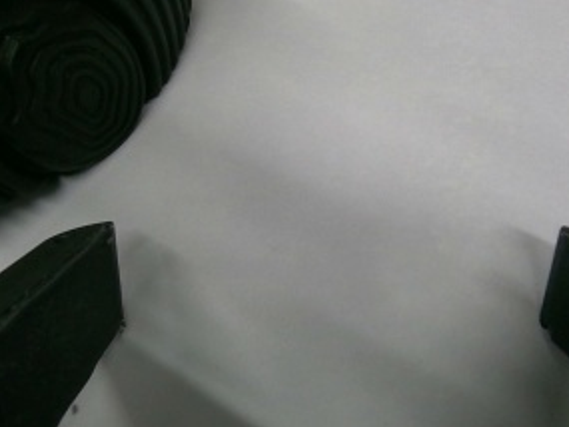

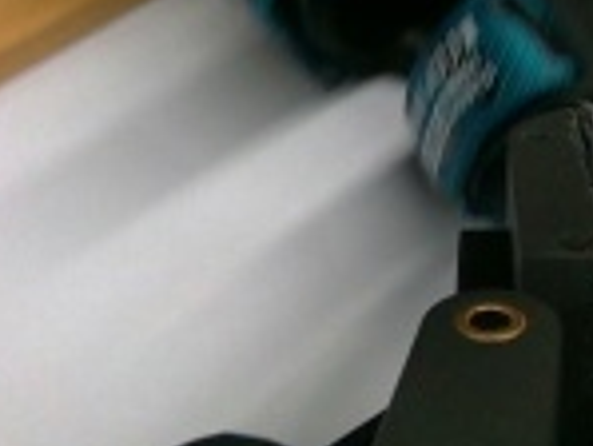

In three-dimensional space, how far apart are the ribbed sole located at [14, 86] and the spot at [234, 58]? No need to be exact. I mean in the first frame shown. Approx. 7 centimeters.
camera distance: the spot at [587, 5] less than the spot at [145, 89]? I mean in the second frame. Yep.
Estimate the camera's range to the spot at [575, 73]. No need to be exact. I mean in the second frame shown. Approx. 12 centimeters.
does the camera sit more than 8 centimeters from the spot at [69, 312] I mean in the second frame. Yep.
